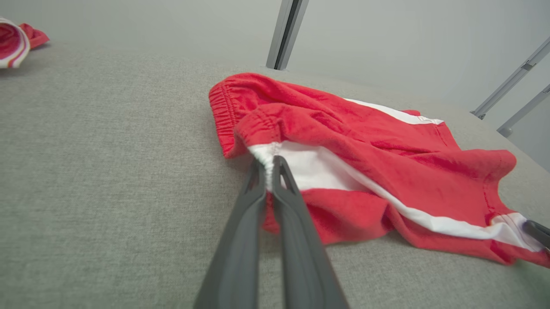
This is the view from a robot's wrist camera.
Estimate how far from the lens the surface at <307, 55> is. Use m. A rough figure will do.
Approx. 0.67 m
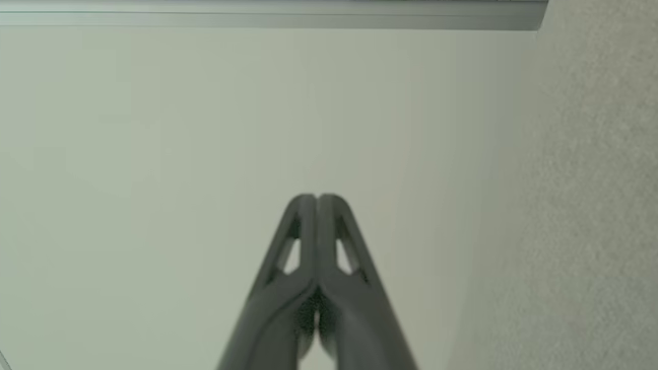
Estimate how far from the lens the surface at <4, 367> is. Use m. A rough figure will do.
Approx. 1.14 m
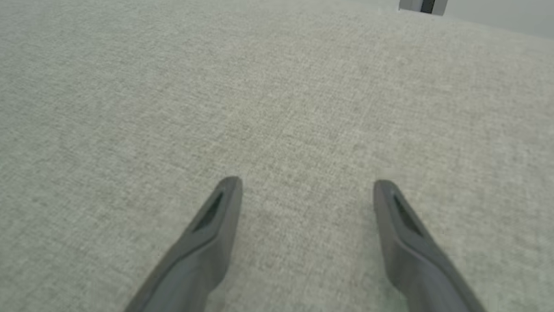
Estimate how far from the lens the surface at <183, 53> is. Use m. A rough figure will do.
Approx. 0.19 m
